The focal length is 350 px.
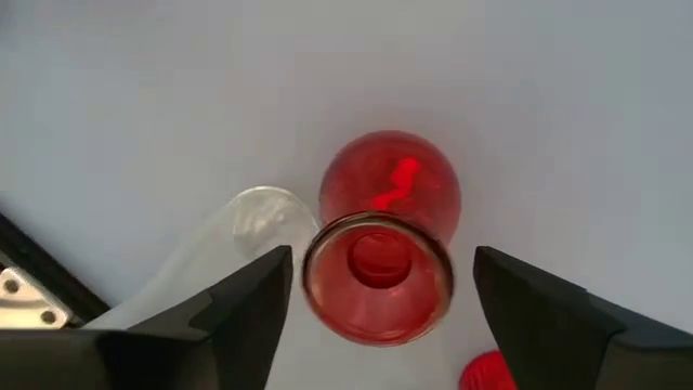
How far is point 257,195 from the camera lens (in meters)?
0.20

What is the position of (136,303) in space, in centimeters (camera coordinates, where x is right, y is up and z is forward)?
(-14.8, -7.3, 24.2)

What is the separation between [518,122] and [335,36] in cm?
10.1

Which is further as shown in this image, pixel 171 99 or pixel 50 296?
pixel 50 296

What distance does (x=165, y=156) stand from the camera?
0.677 ft

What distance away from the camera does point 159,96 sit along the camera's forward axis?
0.20 meters

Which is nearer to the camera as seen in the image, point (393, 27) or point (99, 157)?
point (393, 27)

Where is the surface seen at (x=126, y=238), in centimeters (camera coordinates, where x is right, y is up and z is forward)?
(-14.6, -2.6, 22.8)

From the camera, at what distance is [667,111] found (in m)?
0.16

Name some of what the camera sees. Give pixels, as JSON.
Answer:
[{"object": "squat red vase", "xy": [381, 248]}, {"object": "clear vase", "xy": [234, 234]}]

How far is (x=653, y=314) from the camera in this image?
19.4 cm

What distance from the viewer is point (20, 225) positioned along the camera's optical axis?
23.6 centimetres

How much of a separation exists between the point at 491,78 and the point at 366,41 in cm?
6.4

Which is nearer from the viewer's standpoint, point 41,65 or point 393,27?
point 393,27

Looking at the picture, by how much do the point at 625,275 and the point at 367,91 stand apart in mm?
172

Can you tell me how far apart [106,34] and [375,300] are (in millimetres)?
204

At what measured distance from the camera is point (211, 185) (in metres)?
0.21

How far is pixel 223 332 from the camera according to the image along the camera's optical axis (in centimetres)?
6.2
